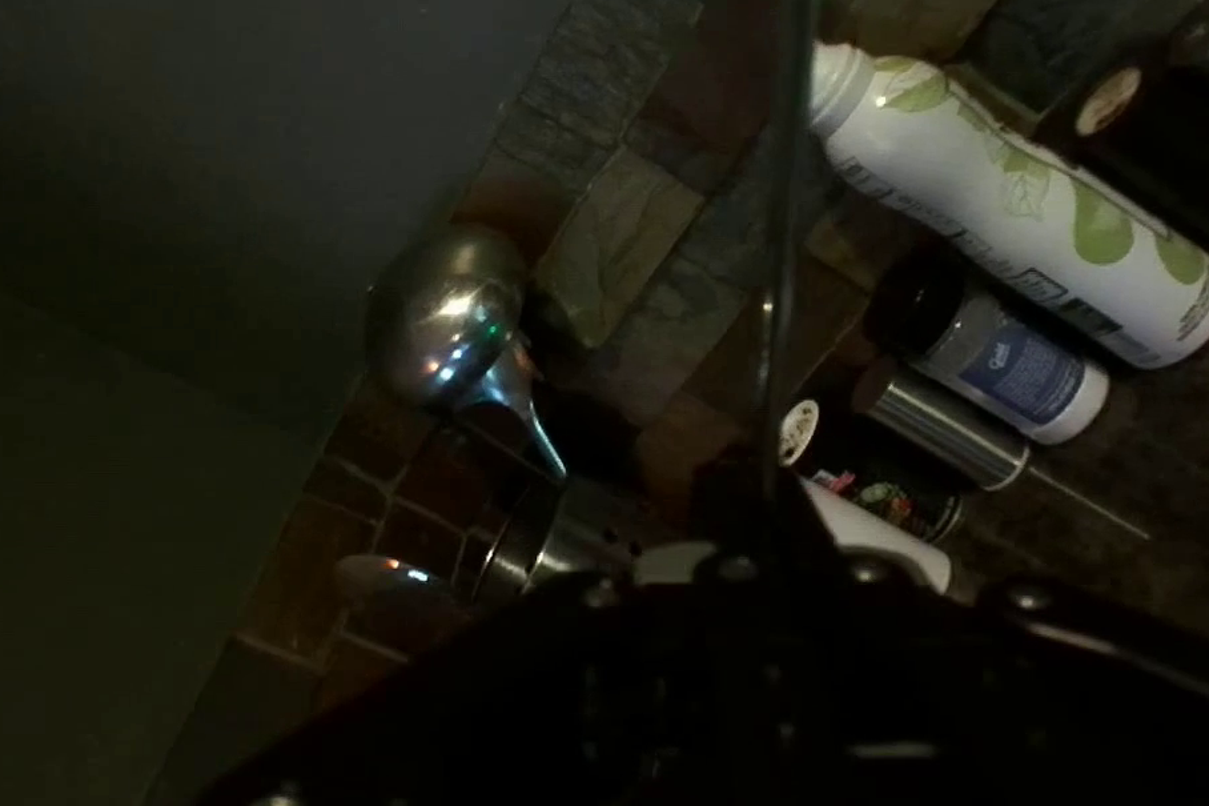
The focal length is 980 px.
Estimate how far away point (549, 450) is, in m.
0.507
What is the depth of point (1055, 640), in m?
0.113
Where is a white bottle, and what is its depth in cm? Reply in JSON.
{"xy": [1051, 229], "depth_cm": 37.8}
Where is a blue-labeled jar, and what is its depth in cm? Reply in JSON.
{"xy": [938, 320], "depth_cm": 42.0}
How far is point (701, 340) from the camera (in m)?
0.492
